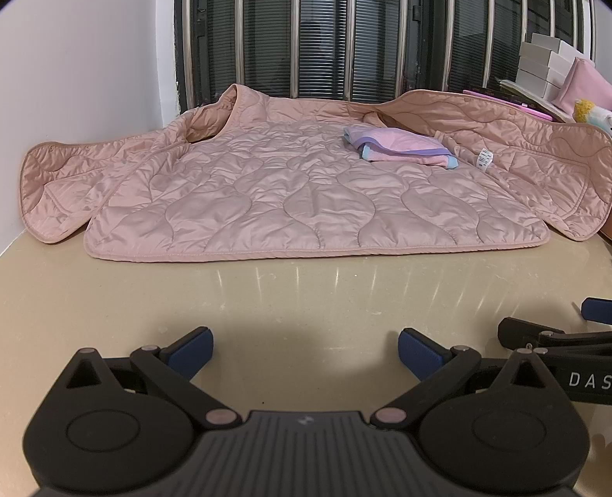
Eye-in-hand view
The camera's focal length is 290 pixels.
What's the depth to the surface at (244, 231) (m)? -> 0.231 meters
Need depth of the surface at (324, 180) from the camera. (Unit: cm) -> 32.3 centimeters
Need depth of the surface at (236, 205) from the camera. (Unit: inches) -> 10.6 inches
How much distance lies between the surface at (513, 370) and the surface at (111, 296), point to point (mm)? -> 237 millimeters
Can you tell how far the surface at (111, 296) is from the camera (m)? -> 0.180 meters
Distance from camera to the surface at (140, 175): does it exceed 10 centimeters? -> Yep
